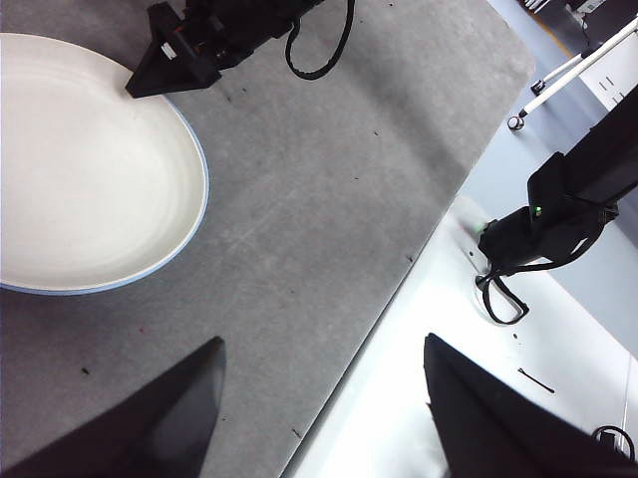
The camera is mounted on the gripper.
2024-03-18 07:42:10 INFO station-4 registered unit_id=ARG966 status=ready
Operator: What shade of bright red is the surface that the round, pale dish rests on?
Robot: The surface isn't red; it is grey.
Operator: Should the hand be moved left or right to match up with the white plate seen at (80, 168)?
Robot: left
Operator: How deep is the white plate seen at (80, 168) relative to the fingertips, in the gripper's pointing direction? Use inches. Just the number.
Robot: 9.0
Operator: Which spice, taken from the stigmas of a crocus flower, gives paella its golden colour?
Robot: Saffron
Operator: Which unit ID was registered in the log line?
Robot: The registered unit ID was ARG966.
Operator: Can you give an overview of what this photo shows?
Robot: A pale, shallow dish with a bluish rim sits on a grey surface, with a black gripper-like device touching its edge. Another black device with a cable is at the right, over a white area. Two dark, blurry shapes show at the bottom edge.
